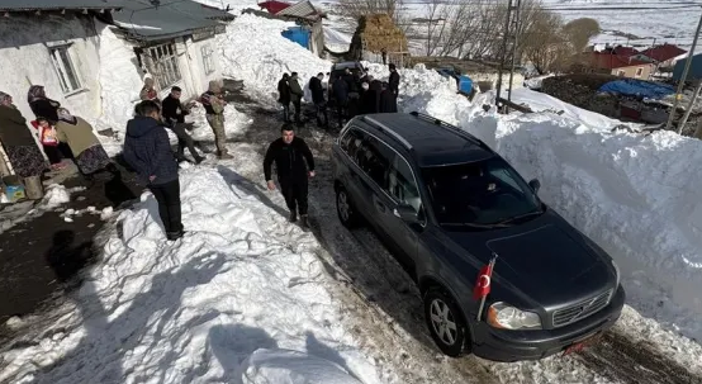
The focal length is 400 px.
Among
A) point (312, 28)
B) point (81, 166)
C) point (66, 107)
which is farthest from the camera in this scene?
point (312, 28)

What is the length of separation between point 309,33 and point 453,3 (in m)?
35.8

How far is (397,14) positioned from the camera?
50895 millimetres

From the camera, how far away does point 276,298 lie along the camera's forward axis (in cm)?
471

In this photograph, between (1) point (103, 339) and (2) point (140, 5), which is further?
(2) point (140, 5)

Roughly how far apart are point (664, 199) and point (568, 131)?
2.32 metres

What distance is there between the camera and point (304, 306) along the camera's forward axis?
16.0ft

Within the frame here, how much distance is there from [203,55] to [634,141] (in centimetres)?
1591

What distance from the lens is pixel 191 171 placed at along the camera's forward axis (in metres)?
7.35

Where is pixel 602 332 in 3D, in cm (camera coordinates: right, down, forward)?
(261, 145, 384)

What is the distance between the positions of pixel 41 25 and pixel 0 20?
1089 mm

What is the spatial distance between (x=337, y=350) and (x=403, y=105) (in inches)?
406

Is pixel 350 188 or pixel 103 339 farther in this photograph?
pixel 350 188

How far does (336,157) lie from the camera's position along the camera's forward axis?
23.1 ft

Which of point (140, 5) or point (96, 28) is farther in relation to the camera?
point (140, 5)

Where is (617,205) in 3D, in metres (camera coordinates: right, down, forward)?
(4.34, 0.22, 6.01)

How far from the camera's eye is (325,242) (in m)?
6.34

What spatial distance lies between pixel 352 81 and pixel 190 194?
23.9ft

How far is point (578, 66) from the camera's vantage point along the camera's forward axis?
4651cm

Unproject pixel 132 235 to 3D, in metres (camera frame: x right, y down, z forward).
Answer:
(-3.01, 0.60, 5.86)

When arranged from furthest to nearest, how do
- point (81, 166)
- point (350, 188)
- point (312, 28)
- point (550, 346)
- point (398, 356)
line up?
point (312, 28)
point (81, 166)
point (350, 188)
point (398, 356)
point (550, 346)

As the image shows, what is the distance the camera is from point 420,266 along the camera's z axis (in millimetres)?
4537

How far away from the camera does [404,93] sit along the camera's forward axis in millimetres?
14857
